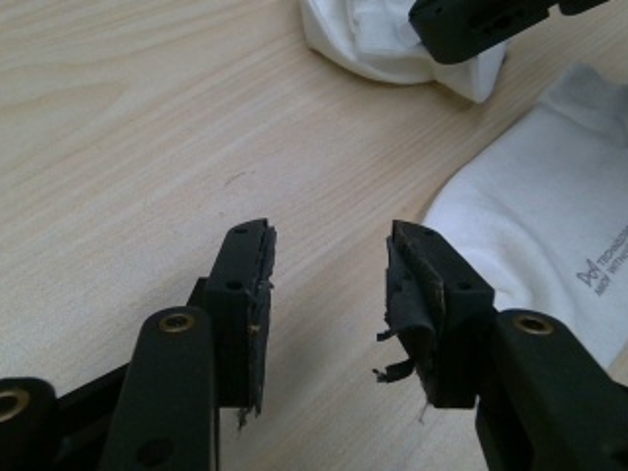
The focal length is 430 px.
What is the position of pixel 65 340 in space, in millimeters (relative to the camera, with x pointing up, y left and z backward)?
(-29, 69, -114)

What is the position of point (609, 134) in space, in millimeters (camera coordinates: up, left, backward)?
(47, -137, -202)

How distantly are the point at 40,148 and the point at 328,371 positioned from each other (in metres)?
0.12

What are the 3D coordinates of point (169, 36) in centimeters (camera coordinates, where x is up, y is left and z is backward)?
(8.4, 6.1, -17.7)

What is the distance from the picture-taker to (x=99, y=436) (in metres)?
0.06

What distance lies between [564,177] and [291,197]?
11.8 cm

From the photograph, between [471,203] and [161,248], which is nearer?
[161,248]

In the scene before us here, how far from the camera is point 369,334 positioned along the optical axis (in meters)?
0.13

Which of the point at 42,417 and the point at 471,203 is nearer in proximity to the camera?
the point at 42,417

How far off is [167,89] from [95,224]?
0.208ft

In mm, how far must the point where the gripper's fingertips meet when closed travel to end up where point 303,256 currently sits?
29

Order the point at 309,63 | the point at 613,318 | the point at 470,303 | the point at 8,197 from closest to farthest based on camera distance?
the point at 470,303
the point at 8,197
the point at 613,318
the point at 309,63

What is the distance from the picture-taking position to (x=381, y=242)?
150mm

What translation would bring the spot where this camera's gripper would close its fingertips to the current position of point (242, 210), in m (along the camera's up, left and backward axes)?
(0.016, 0.029, -0.031)

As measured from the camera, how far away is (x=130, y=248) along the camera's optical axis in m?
0.13

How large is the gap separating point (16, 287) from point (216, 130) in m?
0.08

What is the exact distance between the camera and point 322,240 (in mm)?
145

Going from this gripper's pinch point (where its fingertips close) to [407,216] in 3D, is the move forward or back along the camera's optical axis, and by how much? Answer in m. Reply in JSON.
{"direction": "forward", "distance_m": 0.044}

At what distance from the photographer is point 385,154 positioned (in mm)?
169

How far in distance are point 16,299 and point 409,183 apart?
136 millimetres

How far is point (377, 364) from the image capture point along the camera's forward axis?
0.425 ft

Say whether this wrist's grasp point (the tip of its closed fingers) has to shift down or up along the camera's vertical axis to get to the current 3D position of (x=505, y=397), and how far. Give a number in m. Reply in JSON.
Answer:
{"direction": "down", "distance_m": 0.019}

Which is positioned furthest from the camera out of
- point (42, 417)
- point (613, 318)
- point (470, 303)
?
point (613, 318)

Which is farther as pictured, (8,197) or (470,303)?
(8,197)

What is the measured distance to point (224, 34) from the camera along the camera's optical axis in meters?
0.18

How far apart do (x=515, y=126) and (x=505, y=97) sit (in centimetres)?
1.8

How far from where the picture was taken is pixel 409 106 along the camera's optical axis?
0.606 feet
